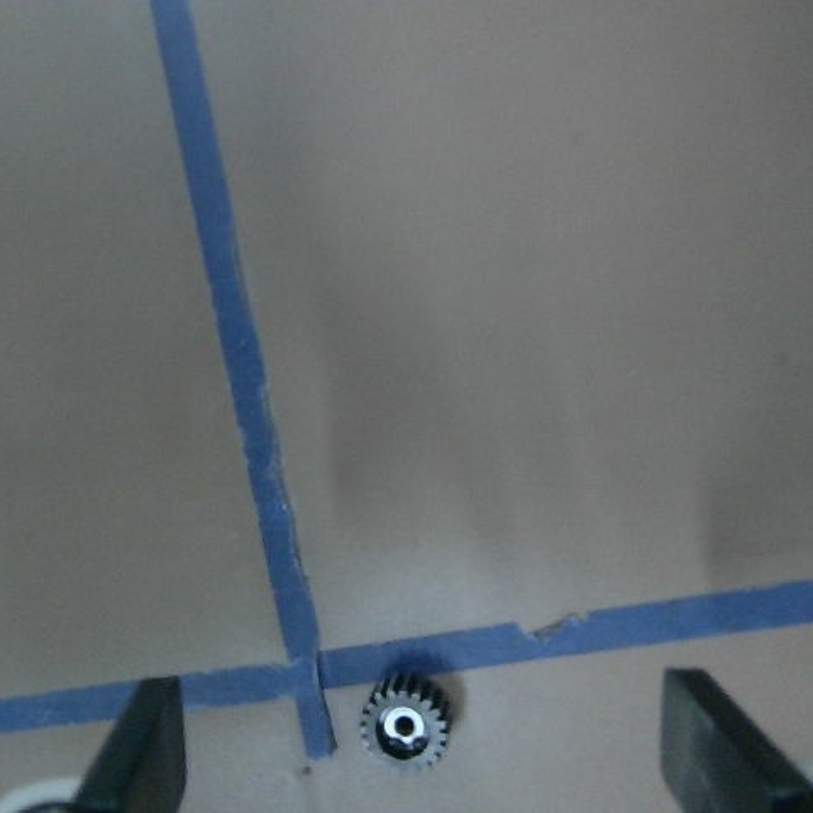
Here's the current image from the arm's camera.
how far to the small black bearing gear from the fingertips
In centimetres, please. Leave out the unit. Answer: 6.6
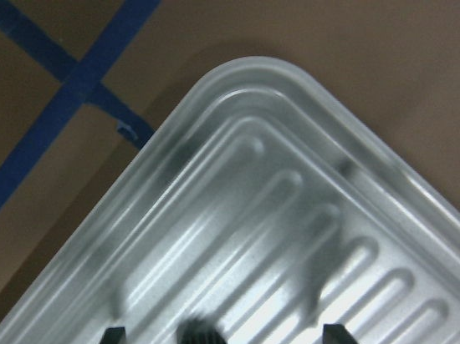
how far to the ribbed metal tray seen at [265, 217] from the fingertips
In centimetres, please. Leave out the unit. Answer: 5.4
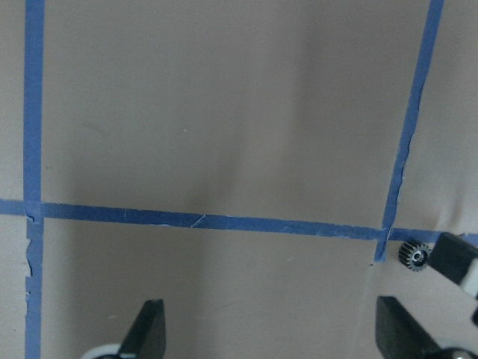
how far to the small black bearing gear from the fingertips
In centimetres, please. Leave out the unit. Answer: 15.2
